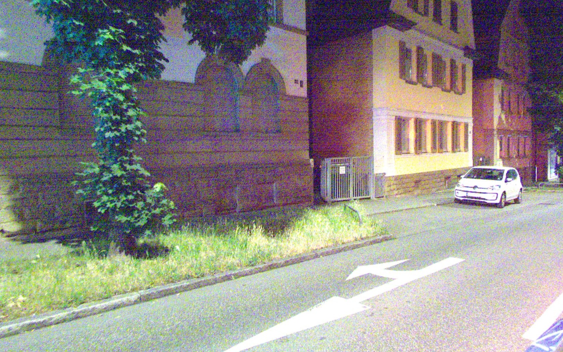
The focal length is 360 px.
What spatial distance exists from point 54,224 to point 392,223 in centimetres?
762

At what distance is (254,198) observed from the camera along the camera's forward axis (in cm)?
993

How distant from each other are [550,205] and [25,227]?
16875 mm

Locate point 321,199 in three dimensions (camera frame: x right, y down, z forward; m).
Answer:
(1.38, 0.79, 12.93)

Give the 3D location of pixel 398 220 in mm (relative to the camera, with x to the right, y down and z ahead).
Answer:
(3047, 1119, 9905)

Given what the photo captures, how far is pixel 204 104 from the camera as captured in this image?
8964 mm

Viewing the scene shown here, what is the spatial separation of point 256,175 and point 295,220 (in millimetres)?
2855

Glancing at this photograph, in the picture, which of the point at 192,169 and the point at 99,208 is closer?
the point at 99,208

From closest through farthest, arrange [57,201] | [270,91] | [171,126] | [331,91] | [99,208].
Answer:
[99,208]
[57,201]
[171,126]
[270,91]
[331,91]

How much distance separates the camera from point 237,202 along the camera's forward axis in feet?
31.8

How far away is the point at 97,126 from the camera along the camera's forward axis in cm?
435

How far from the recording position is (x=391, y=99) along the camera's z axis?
15059 mm

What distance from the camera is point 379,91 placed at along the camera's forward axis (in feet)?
49.7

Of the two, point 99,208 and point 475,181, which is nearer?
point 99,208

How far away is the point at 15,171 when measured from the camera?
607 cm

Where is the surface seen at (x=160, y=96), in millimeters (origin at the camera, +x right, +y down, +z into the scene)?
(-2734, -1721, 7961)

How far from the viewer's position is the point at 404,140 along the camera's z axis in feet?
54.3

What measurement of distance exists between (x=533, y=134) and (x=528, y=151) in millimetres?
1480

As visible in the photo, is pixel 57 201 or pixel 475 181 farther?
pixel 475 181

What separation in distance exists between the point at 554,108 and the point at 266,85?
2355 cm

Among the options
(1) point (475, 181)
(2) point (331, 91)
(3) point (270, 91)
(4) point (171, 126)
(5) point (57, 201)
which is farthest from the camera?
(2) point (331, 91)

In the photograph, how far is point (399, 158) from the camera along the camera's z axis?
51.5 feet

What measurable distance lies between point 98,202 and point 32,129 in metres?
2.87
